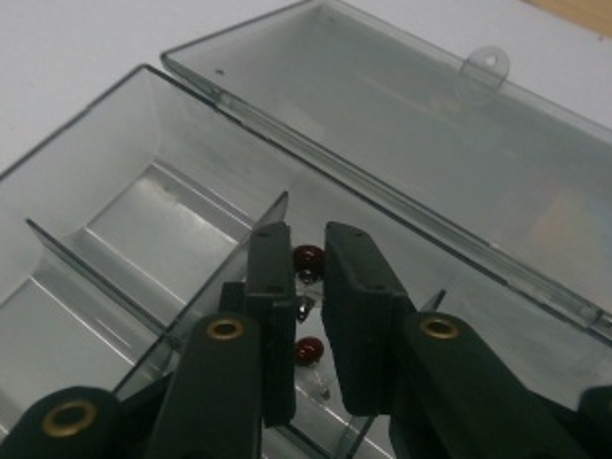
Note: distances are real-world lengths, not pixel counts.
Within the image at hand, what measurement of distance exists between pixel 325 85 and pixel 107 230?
0.12 metres

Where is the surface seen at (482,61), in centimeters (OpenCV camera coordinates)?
(8.7, -8.4, 22.9)

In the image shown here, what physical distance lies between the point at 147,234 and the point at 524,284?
134 millimetres

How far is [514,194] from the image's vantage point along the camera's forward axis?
19.7cm

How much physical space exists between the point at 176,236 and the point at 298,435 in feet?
0.27

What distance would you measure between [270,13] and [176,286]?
0.16m

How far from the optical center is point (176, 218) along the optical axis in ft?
0.55

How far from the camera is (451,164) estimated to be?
0.656 feet

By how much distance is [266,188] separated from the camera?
180 millimetres

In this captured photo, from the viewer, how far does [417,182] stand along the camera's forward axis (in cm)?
19.2

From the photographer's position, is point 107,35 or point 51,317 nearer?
point 51,317

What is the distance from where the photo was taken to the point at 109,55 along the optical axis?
0.21 meters

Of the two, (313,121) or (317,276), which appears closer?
(317,276)

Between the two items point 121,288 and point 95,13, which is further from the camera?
point 95,13

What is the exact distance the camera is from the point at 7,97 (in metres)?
0.19

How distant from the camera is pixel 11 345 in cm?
13.7

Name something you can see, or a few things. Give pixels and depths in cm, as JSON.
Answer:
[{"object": "box", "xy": [83, 222], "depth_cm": 16.2}, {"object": "lid", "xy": [455, 162], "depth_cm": 20.1}]

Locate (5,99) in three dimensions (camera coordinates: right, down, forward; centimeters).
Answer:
(-13.8, -6.0, 18.6)
